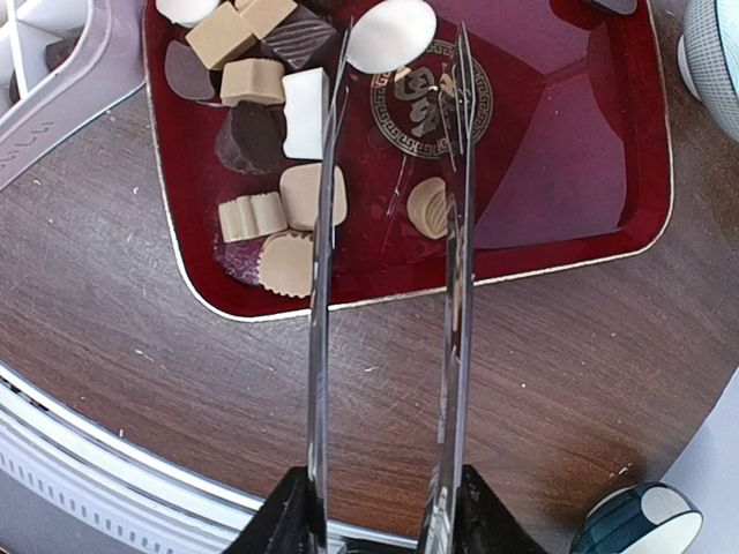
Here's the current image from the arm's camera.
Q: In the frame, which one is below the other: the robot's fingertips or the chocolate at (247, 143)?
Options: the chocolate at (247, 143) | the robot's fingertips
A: the robot's fingertips
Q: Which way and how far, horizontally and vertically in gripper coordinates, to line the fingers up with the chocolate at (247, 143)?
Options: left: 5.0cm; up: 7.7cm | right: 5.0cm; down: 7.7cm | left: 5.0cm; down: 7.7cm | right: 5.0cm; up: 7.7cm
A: left: 5.0cm; up: 7.7cm
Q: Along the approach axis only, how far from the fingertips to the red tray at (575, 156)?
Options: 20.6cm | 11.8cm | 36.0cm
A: 11.8cm
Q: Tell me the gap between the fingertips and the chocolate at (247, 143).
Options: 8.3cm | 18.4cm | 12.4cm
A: 12.4cm
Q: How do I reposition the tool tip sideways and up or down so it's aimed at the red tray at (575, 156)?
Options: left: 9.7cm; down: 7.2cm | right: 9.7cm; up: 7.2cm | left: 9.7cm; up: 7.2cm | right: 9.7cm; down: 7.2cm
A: right: 9.7cm; up: 7.2cm
